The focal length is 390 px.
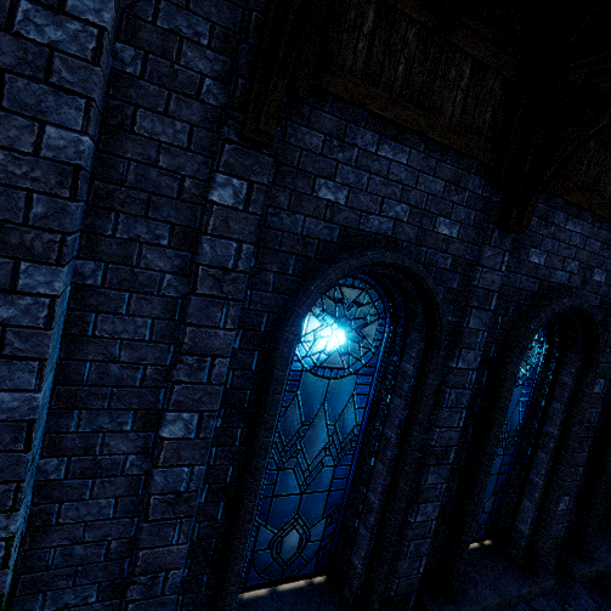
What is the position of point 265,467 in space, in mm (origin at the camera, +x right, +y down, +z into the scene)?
(-333, 1390, 3521)

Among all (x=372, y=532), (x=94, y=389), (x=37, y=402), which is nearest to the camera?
(x=37, y=402)

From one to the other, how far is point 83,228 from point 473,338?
3.99m

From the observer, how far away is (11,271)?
229 centimetres

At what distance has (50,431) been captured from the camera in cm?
305

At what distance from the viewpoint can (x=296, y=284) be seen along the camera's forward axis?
3.52 meters

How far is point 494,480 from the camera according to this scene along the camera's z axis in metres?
5.99

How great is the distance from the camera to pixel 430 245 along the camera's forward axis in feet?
13.1

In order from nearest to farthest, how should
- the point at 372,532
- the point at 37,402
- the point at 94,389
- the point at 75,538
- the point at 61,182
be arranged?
the point at 61,182, the point at 37,402, the point at 94,389, the point at 75,538, the point at 372,532

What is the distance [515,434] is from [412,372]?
299 cm

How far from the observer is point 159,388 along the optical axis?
3.28 m

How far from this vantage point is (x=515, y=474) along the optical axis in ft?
19.9

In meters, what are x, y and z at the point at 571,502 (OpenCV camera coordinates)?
(4.27, 3.13, 6.17)

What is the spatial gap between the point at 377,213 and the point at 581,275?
11.4 feet

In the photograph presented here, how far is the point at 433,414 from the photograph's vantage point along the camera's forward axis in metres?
4.58

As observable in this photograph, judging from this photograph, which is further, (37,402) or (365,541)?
(365,541)

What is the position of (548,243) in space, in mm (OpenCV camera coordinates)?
(3106, -798, 4706)

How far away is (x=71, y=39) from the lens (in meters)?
2.11

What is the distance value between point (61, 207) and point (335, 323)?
8.87ft

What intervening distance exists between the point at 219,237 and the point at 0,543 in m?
2.37

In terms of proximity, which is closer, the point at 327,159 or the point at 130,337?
the point at 130,337

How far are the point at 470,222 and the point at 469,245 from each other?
10.1 inches

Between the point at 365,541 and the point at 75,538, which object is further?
the point at 365,541
